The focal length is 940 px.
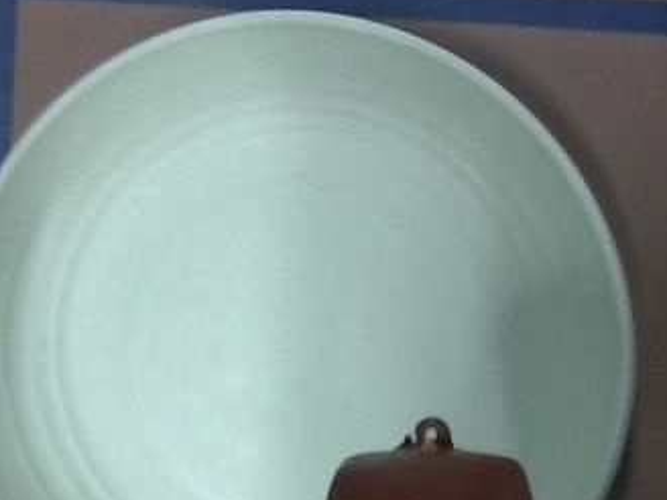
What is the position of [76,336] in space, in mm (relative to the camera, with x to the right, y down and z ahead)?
(-79, 27, 292)

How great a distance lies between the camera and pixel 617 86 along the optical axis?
0.27 meters

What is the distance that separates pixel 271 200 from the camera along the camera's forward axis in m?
0.28

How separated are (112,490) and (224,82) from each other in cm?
12.9

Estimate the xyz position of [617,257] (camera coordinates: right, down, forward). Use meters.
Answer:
(0.076, 0.002, 0.251)

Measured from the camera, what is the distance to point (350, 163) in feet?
0.92

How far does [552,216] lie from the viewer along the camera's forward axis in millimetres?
262

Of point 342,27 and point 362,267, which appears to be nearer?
point 342,27

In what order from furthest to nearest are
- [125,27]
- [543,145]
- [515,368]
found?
[125,27] → [515,368] → [543,145]

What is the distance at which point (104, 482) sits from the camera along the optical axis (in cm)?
29.0

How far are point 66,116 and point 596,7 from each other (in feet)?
0.50

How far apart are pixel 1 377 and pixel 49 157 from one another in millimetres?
68

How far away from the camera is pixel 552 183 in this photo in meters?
0.26

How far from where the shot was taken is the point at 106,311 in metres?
0.29

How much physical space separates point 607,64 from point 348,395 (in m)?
0.12

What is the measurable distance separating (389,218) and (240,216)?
0.04 meters

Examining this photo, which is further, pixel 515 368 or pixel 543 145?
pixel 515 368

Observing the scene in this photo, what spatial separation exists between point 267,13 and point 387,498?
0.520 ft

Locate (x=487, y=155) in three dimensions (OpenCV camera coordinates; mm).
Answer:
(43, -26, 268)

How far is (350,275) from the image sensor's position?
281 millimetres

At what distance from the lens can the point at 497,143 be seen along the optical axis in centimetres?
26.3

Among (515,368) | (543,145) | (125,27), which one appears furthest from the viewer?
(125,27)
